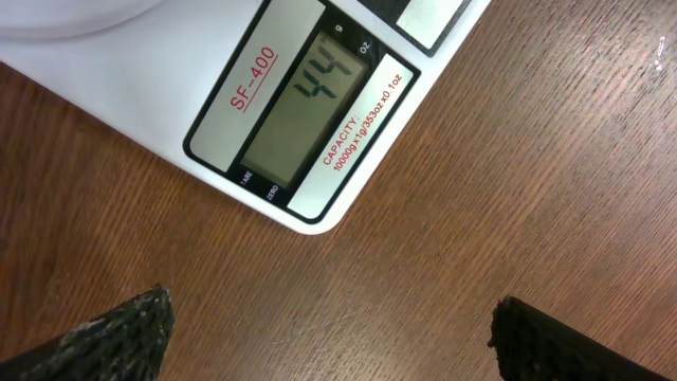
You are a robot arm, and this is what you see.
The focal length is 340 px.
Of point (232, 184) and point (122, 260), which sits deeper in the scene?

Point (122, 260).

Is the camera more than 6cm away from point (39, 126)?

Yes.

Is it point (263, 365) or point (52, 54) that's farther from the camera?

Point (263, 365).

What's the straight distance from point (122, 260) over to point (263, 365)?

8.0cm.

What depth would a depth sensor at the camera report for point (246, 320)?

15.6cm.

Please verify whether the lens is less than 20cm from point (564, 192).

Yes.

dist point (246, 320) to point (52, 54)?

12.3cm.

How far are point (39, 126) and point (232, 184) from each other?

8.5cm.

